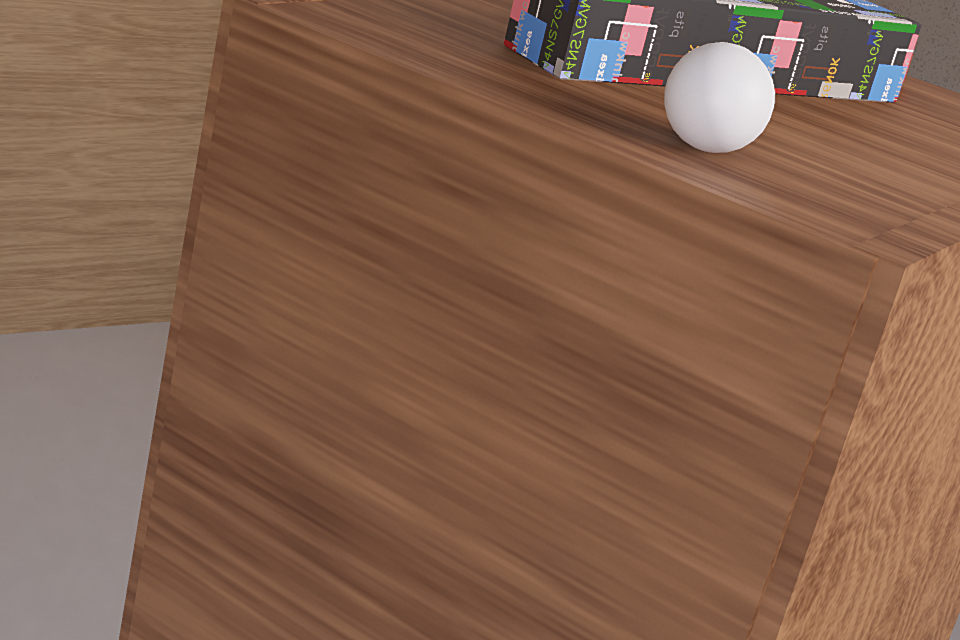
The ball at 719,97 sits 21.6 inches from the camera.
The spot at pixel 493,36 sits 26.3 inches from the camera.
The spot at pixel 78,406 sits 127.8 inches from the camera.
